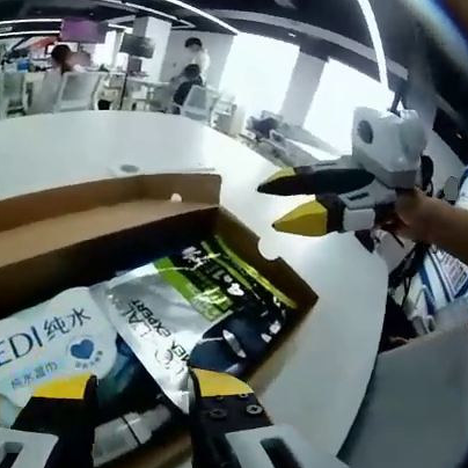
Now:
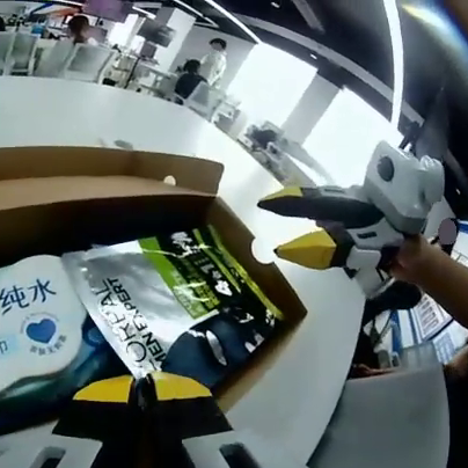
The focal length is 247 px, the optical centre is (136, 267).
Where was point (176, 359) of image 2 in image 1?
[199, 358]
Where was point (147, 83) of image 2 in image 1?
[141, 97]
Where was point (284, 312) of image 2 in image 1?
[296, 300]
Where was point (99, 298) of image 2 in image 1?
[126, 317]
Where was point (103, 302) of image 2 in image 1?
[130, 320]
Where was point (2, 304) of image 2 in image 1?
[47, 332]
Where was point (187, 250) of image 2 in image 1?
[197, 262]
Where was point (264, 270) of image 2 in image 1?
[272, 266]
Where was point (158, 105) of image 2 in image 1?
[155, 120]
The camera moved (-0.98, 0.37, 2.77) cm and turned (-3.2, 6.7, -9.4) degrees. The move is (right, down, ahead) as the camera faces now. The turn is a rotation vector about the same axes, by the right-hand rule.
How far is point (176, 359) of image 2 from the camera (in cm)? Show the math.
Same point in image 1: (199, 358)
Lens distortion: too large to triangulate
Depth by eye ≈ 13.3 cm
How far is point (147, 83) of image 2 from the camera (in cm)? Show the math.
Same point in image 1: (141, 97)
Lens distortion: too large to triangulate
Depth by eye ≈ 352.7 cm
